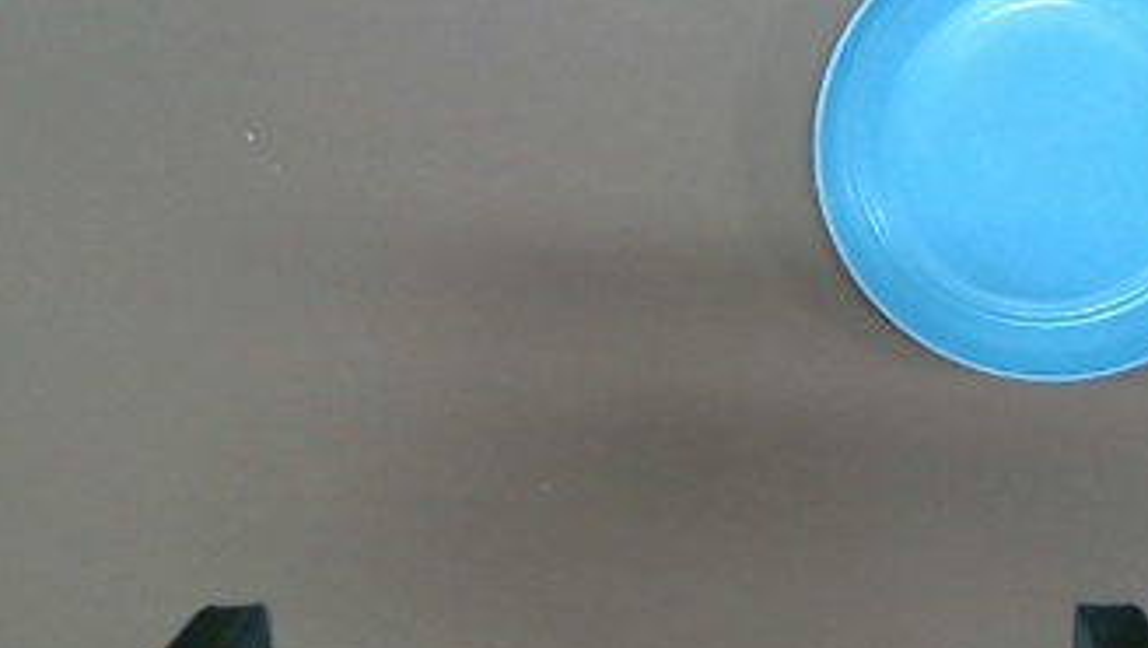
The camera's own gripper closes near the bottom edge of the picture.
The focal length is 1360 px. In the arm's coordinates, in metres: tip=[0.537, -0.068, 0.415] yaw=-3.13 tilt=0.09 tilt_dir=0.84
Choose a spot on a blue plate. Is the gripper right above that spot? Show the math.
Blue plate: pixel (1055, 141)
Where the gripper would land: (800, 117)
Error right in the picture ≈ 0.107 m
Error up in the picture ≈ -0.011 m
Picture right, in the arm's axes = (cos(yaw), sin(yaw)) = (cos(-3.13), sin(-3.13)) = (-1.000, -0.012)
Picture up, in the arm's axes = (-sin(yaw), cos(yaw)) = (0.012, -1.000)
Move = error right * picture right + error up * picture up = 0.107 * (-1.000, -0.012) + (-0.011) * (0.012, -1.000) = (-0.107, 0.010) m
Goal = tip + move = (0.537, -0.068) + (-0.107, 0.010) = (0.430, -0.058) m
Distance to move = sqrt((-0.107)^2 + 0.010^2) = 0.107 m
Lined up (within 0.02 m)? 0.107 >= 0.02, so no
